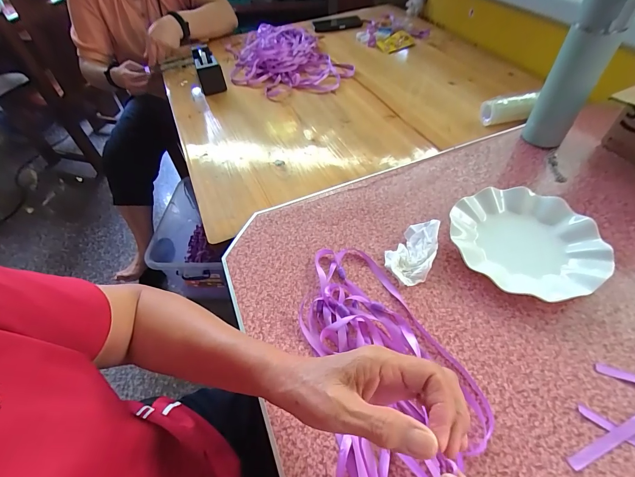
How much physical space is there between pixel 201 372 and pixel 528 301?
37.8 centimetres

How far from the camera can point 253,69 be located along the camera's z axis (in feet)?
2.95

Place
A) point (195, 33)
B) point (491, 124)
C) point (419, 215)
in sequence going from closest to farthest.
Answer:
point (419, 215), point (491, 124), point (195, 33)

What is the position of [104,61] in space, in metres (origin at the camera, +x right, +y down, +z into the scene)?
(-0.723, -0.598, 1.096)

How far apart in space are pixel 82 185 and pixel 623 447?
2.14m

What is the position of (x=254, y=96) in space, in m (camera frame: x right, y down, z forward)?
(-0.161, -0.361, 0.826)

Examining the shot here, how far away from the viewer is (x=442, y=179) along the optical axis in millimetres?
538

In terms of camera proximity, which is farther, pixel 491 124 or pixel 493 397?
pixel 491 124

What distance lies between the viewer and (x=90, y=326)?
276 mm

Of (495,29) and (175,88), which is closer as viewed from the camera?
(175,88)

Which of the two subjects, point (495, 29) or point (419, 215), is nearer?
point (419, 215)

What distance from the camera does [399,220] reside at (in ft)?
1.61

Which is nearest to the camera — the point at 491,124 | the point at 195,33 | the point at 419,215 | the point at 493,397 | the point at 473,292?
the point at 493,397

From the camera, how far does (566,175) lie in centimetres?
51.8

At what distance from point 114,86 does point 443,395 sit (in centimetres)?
129.9

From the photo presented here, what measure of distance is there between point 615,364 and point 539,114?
39.4 centimetres

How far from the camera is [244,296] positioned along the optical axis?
0.42m

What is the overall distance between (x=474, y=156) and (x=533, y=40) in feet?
3.23

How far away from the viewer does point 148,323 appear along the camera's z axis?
0.33 metres

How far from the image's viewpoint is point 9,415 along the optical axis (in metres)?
0.19

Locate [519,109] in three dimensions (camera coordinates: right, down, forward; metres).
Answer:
(0.394, -0.250, 0.629)

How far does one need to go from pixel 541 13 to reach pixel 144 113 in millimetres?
1396

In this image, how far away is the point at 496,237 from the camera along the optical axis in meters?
0.45
